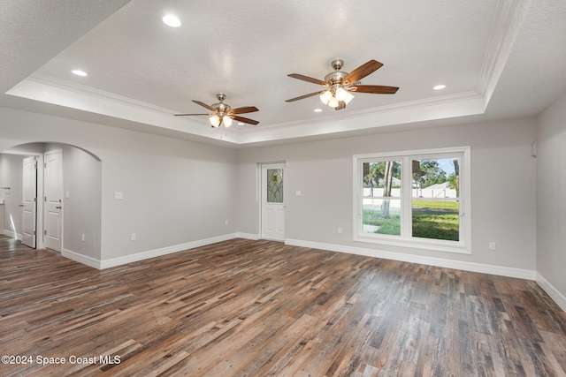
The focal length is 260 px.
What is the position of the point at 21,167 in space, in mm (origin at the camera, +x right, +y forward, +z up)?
(-6683, 6586, 543)

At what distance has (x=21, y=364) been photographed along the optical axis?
201 centimetres

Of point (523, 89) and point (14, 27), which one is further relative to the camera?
point (523, 89)

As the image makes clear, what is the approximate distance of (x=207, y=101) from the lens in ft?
13.5

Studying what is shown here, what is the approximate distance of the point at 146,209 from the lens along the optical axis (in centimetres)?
509

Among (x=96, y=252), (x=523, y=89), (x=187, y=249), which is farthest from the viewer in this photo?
(x=187, y=249)

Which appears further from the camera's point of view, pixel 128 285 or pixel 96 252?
pixel 96 252

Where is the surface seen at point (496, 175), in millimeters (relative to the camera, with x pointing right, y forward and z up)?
(3470, 4184, 216)

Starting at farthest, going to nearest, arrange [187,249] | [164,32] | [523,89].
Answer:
1. [187,249]
2. [523,89]
3. [164,32]

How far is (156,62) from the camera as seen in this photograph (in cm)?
286

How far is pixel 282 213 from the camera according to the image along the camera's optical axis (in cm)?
675

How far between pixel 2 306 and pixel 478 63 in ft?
20.1

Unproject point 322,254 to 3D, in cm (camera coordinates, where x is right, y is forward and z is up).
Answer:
(82, 537, -138)

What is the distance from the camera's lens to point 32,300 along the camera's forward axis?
3148 mm

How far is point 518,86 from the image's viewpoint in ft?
9.22

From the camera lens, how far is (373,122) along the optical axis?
4.61 m

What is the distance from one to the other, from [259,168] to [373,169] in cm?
303

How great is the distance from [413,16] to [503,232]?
383 centimetres

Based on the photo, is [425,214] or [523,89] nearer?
[523,89]

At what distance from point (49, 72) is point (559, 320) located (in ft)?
20.8

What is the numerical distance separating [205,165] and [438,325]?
544 centimetres

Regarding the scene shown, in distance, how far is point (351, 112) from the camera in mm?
4727

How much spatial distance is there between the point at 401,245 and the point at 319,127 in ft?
9.23
